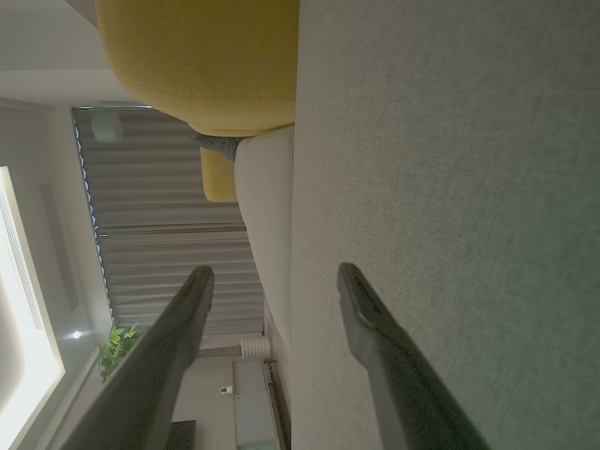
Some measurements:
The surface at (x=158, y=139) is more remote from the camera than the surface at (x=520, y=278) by 11.2 feet.
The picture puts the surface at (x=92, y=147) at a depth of 11.1 feet.
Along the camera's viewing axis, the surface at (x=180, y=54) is 1.6 feet out.
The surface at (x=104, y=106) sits 10.4 feet from the camera.
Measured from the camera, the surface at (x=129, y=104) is 10.4 feet away.
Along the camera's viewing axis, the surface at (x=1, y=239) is 8.4 feet out.
